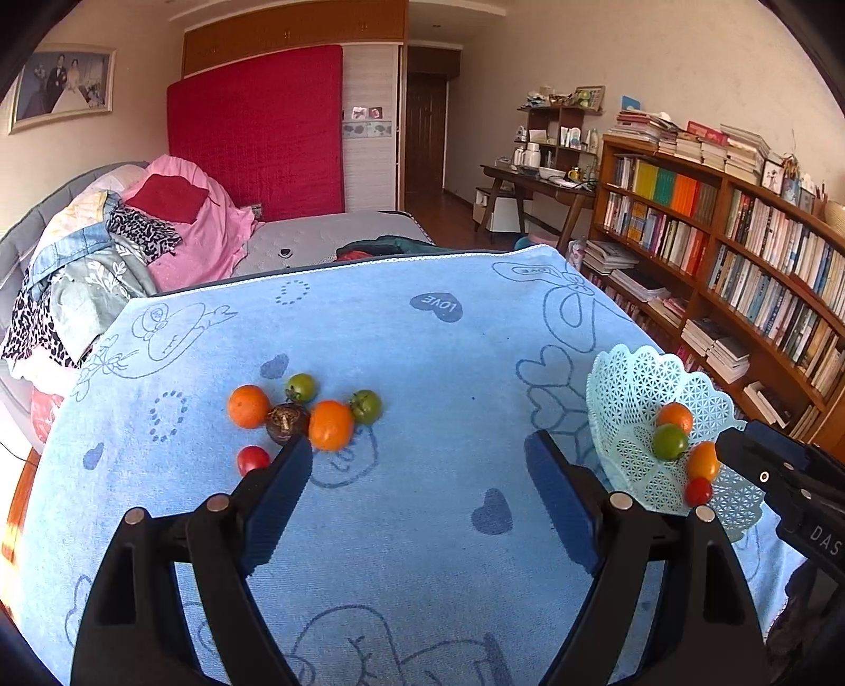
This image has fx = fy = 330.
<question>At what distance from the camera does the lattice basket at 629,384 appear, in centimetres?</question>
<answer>27.6 centimetres</answer>
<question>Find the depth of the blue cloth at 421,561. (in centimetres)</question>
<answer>18.5 centimetres</answer>
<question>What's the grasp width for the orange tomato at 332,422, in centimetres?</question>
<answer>3.5 centimetres</answer>
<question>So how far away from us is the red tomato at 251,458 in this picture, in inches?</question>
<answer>8.3 inches</answer>
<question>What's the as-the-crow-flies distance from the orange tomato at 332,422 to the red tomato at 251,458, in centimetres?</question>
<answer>7.1 centimetres</answer>
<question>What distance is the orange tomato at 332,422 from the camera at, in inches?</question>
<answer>9.5 inches</answer>
